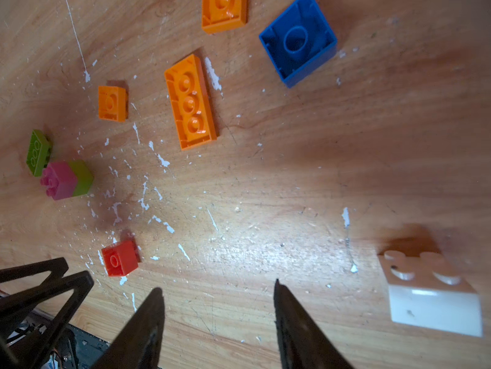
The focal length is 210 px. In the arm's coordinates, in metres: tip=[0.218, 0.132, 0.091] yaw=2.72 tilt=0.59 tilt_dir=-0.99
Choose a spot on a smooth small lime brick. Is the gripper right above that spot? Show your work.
Smooth small lime brick: at (81, 171)
Where the gripper would land: (270, 233)
Error right in the picture ≈ -0.243 m
Error up in the picture ≈ 0.032 m
Picture right, in the arm's axes = (cos(yaw), sin(yaw)) = (cos(2.72), sin(2.72)) = (-0.912, 0.409)
Picture up, in the arm's axes = (-sin(yaw), cos(yaw)) = (-0.409, -0.912)
Move = error right · picture right + error up · picture up = -0.243 · (-0.912, 0.409) + 0.032 · (-0.409, -0.912) = (0.209, -0.129) m
Target = tip + move = (0.218, 0.132) + (0.209, -0.129) = (0.427, 0.003) m
Distance to move = √(0.209² + (-0.129)²) = 0.246 m
Lined up (within 0.02 m)? 0.246 ≥ 0.02, so no
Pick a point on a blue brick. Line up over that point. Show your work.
Blue brick: at (298, 40)
Where the gripper would land: (270, 233)
Error right in the picture ≈ 0.016 m
Error up in the picture ≈ 0.122 m
Picture right, in the arm's axes = (cos(yaw), sin(yaw)) = (cos(2.72), sin(2.72)) = (-0.912, 0.409)
Picture up, in the arm's axes = (-sin(yaw), cos(yaw)) = (-0.409, -0.912)
Move = error right · picture right + error up · picture up = 0.016 · (-0.912, 0.409) + 0.122 · (-0.409, -0.912) = (-0.064, -0.105) m
Target = tip + move = (0.218, 0.132) + (-0.064, -0.105) = (0.154, 0.027) m
Distance to move = √((-0.064)² + (-0.105)²) = 0.123 m
Lined up already (within 0.02 m)? 0.123 ≥ 0.02, so no
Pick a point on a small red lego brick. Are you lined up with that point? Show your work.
Small red lego brick: at (120, 254)
Where the gripper would land: (270, 233)
Error right in the picture ≈ -0.160 m
Error up in the picture ≈ -0.049 m
Picture right, in the arm's axes = (cos(yaw), sin(yaw)) = (cos(2.72), sin(2.72)) = (-0.912, 0.409)
Picture up, in the arm's axes = (-sin(yaw), cos(yaw)) = (-0.409, -0.912)
Move = error right · picture right + error up · picture up = -0.160 · (-0.912, 0.409) + (-0.049) · (-0.409, -0.912) = (0.166, -0.021) m
Target = tip + move = (0.218, 0.132) + (0.166, -0.021) = (0.384, 0.111) m
Distance to move = √(0.166² + (-0.021)²) = 0.167 m
Lined up (within 0.02 m)? 0.167 ≥ 0.02, so no
